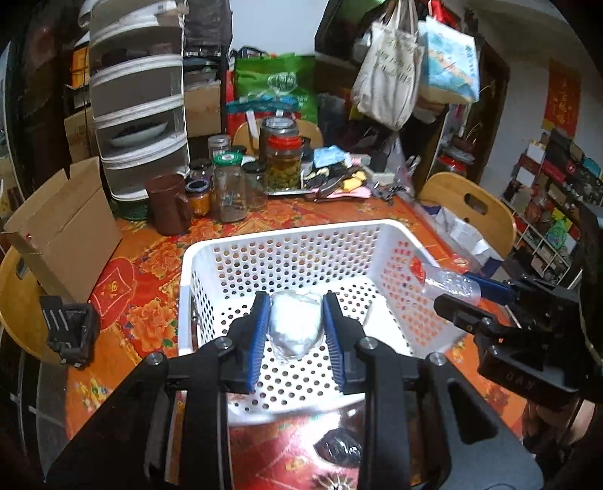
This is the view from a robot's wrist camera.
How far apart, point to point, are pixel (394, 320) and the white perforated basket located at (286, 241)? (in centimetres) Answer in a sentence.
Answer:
The distance is about 19.6 cm.
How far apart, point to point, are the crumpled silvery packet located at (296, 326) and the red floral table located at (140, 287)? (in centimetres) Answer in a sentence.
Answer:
The distance is about 37.3 cm.
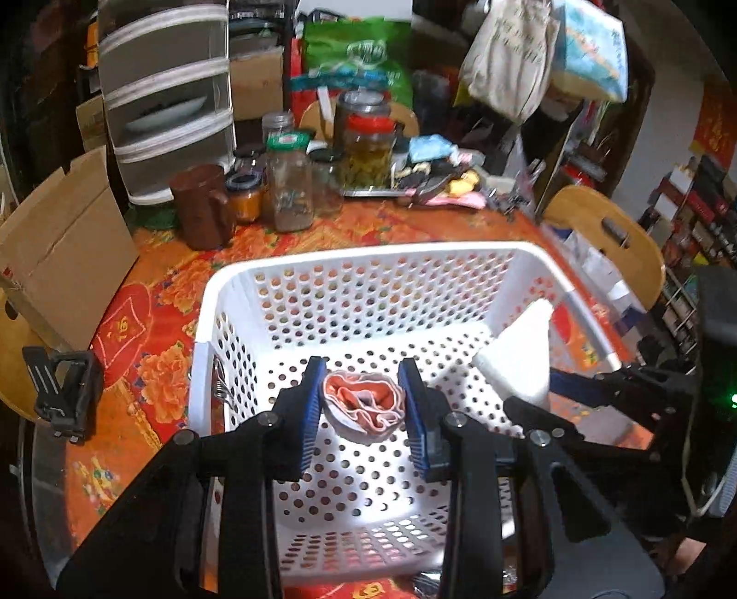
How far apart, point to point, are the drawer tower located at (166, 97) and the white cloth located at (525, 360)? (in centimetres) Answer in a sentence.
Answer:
The distance is about 55.4 cm.
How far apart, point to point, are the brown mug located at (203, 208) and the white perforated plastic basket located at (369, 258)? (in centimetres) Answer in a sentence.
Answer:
The distance is about 27.0 cm.
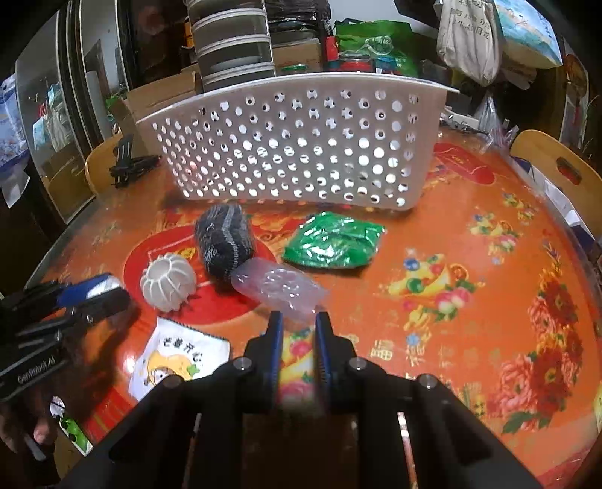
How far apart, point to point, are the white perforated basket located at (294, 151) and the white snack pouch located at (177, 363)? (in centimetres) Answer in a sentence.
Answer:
The distance is about 17.4 cm.
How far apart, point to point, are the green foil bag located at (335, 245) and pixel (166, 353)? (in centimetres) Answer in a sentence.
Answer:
The distance is about 13.9 cm.
